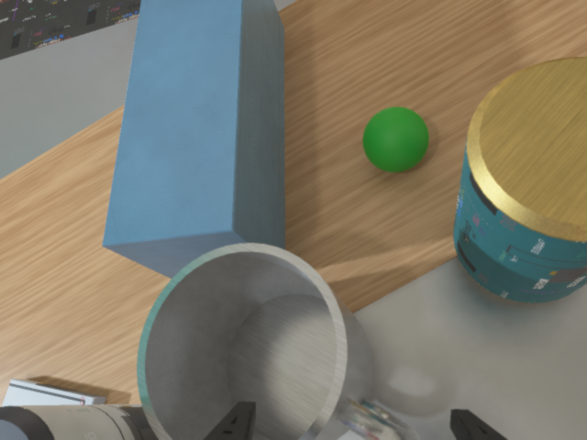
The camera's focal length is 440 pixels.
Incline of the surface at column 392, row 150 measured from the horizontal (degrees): 50
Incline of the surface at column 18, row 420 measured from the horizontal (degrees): 44
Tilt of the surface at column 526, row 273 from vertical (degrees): 0
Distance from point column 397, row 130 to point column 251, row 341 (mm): 149
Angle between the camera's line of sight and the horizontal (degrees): 63
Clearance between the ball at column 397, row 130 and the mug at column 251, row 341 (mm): 82
